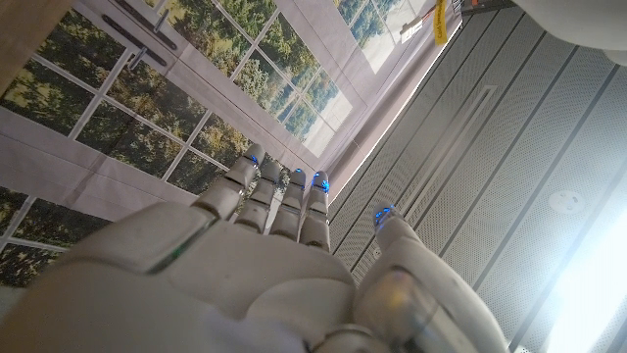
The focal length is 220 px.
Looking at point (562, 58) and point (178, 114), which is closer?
point (178, 114)

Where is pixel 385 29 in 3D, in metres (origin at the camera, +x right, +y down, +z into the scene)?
(0.251, -0.527, 0.810)

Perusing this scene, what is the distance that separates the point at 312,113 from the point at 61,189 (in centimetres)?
69.2

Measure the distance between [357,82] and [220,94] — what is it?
488mm

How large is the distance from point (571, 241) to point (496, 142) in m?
0.579

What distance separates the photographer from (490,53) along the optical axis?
5.216 feet

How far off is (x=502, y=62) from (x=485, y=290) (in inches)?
55.46

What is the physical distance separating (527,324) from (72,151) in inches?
63.08

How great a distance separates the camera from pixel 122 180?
578 mm

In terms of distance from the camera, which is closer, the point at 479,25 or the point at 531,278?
the point at 531,278

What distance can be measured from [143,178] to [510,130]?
175.9 cm

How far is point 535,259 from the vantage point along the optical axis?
97.5 cm

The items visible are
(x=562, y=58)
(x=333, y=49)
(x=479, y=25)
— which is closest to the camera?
(x=333, y=49)

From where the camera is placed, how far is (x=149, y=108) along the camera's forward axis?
21.78 inches

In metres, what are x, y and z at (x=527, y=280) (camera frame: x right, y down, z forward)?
(0.919, 0.390, 0.960)

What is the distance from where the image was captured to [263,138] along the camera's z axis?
2.394ft

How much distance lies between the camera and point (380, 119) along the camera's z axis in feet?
3.048

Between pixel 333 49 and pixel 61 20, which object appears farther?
pixel 333 49

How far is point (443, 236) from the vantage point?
4.061 feet

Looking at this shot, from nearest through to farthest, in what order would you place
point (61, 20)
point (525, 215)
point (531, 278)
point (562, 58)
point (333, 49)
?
point (61, 20) < point (333, 49) < point (531, 278) < point (525, 215) < point (562, 58)

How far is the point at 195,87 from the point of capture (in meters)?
0.587

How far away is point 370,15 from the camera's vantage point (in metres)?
0.762

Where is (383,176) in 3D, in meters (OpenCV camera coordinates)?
(0.499, -0.058, 1.656)
